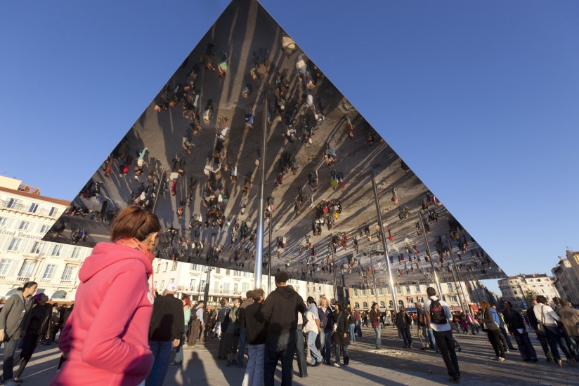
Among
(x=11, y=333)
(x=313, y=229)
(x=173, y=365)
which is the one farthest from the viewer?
(x=313, y=229)

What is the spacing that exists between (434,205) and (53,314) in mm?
22028

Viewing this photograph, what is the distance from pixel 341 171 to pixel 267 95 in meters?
5.13

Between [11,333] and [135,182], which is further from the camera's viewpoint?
[135,182]

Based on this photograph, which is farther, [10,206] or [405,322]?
[10,206]

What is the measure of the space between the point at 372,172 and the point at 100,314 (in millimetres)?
11372

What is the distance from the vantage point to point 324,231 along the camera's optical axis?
18578 millimetres

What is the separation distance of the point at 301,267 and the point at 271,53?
25.0 m

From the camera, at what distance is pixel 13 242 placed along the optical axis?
36.7 meters

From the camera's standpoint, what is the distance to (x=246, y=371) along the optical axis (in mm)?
4488

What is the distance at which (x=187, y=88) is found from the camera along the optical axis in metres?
7.27

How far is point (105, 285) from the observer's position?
1.37m

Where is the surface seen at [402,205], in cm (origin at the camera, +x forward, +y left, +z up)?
(1441, -632, -69)

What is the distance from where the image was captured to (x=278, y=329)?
412 centimetres

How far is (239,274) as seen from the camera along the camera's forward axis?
179ft

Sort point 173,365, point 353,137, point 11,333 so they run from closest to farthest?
point 11,333 → point 173,365 → point 353,137

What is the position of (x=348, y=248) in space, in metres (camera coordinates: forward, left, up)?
(22.39, -5.17, -4.86)

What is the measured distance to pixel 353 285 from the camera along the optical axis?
148ft

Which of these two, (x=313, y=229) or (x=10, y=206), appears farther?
(x=10, y=206)

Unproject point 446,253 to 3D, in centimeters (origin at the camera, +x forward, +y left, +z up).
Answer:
(2150, -1312, -502)

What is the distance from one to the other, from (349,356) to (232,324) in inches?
183

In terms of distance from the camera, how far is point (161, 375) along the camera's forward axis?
14.6 ft

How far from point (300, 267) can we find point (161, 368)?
82.9 feet
